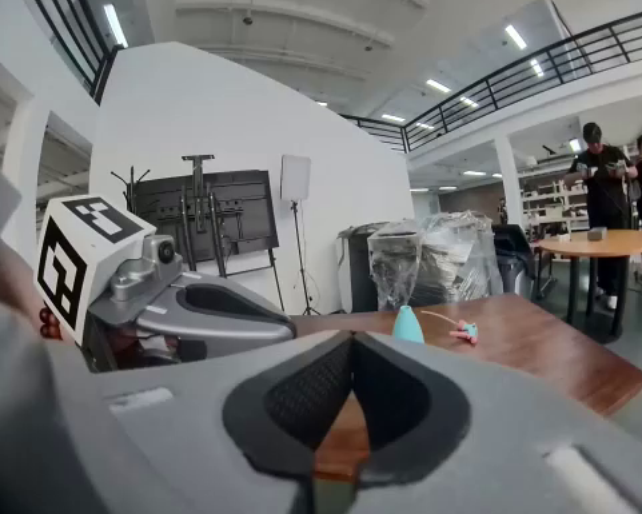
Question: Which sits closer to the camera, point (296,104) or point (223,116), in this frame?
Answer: point (223,116)

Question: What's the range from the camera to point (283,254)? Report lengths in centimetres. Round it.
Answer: 184

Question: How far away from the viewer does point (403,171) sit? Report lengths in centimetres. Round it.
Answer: 269

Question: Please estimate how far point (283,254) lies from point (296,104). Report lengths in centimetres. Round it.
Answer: 165

